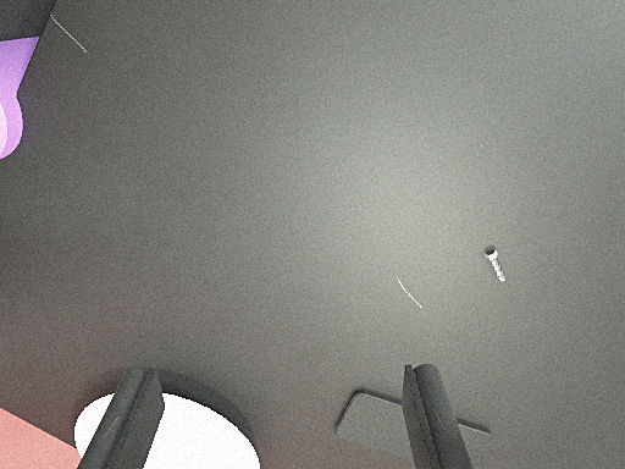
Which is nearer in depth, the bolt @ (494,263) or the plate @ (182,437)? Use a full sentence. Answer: For the bolt @ (494,263) versus the plate @ (182,437), closer to the camera is the bolt.
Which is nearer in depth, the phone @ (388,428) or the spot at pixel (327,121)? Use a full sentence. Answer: For the phone @ (388,428) versus the spot at pixel (327,121), closer to the camera is the spot at pixel (327,121).
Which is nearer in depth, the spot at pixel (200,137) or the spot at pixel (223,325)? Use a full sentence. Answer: For the spot at pixel (200,137) versus the spot at pixel (223,325), closer to the camera is the spot at pixel (200,137).
